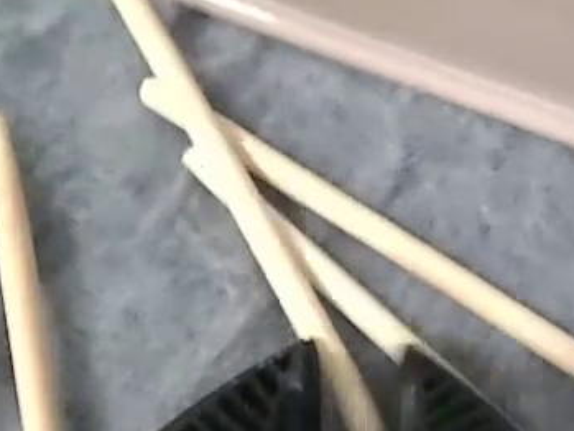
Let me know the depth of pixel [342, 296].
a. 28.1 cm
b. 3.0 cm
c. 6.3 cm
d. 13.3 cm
d. 13.3 cm
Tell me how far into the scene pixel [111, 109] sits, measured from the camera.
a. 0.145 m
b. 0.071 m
a. 0.145 m
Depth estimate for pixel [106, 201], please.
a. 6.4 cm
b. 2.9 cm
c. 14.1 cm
c. 14.1 cm
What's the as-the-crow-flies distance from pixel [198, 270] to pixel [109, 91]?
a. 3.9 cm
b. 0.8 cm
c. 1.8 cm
a. 3.9 cm
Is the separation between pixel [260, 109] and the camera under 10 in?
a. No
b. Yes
b. Yes
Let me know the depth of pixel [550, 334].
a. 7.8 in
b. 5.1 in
b. 5.1 in
